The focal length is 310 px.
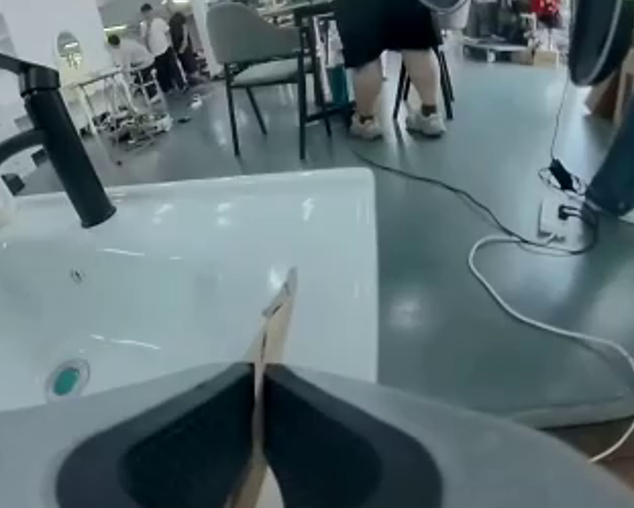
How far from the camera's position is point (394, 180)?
1.260 metres

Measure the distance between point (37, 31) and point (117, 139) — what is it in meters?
2.146

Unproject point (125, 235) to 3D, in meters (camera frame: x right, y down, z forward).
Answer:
(-0.188, -0.014, 0.265)

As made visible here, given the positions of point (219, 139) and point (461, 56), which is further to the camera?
point (461, 56)

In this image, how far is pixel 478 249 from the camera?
2.899 ft

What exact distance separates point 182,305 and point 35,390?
0.136 meters

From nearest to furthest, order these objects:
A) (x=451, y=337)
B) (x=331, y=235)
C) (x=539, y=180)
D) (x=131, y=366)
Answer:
(x=131, y=366) < (x=331, y=235) < (x=451, y=337) < (x=539, y=180)

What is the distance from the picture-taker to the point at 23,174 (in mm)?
2196

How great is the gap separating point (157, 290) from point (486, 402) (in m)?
0.634

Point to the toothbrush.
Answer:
(272,329)

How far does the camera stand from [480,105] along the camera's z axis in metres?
1.900

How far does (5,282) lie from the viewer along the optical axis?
238 mm

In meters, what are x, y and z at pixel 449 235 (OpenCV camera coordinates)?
(0.416, -0.051, 0.950)

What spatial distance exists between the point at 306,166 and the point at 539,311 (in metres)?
1.119

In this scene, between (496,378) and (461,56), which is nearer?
(496,378)

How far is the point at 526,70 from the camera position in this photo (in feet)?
8.776

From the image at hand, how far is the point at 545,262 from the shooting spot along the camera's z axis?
80.4 centimetres

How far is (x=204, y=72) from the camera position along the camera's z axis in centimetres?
529.0
